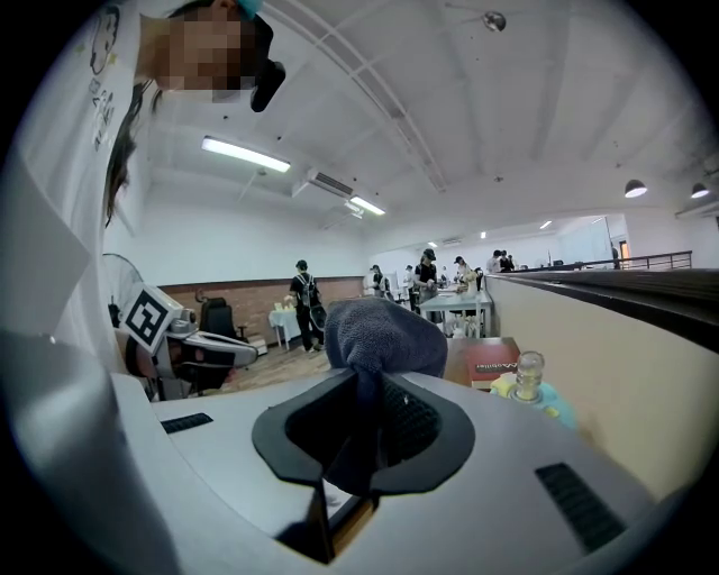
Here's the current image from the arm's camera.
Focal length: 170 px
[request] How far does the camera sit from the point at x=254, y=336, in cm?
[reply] 280.5 cm
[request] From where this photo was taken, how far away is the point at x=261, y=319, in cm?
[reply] 301.6 cm
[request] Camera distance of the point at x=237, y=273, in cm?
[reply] 267.8 cm
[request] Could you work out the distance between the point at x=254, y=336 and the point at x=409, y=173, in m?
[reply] 4.694 m
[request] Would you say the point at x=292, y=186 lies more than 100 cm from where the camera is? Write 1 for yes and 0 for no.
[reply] 1
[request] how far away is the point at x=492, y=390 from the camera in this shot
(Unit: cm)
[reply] 16.0 cm
